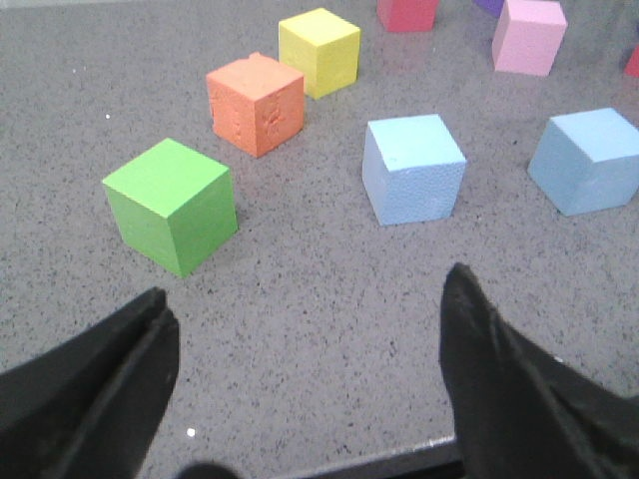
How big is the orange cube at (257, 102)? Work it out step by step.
Physical size ≈ 9.0 cm
Opposite edges: (251, 55), (265, 153)
Size in pixels = √((265 − 251)² + (153 − 55)²) = 99 px
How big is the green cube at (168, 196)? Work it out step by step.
Physical size ≈ 8.4 cm
Opposite edges: (134, 159), (216, 248)
Size in pixels = √((216 − 134)² + (248 − 159)²) = 121 px
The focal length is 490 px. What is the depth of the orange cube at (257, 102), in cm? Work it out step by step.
Depth = focal length × physical size / size in pixels = 490 × 9.0 / 99 = 44.5 cm
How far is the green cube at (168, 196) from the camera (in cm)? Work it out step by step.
Depth = focal length × physical size / size in pixels = 490 × 8.4 / 121 = 34.0 cm
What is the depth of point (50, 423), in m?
0.07
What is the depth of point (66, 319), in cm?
32.2
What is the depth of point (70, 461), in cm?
7.1
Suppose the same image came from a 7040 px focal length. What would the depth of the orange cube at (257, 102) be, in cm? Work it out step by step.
Depth = focal length × physical size / size in pixels = 7040 × 9.0 / 99 = 640.0 cm
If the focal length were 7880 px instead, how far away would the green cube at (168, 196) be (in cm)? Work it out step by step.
Depth = focal length × physical size / size in pixels = 7880 × 8.4 / 121 = 547.0 cm
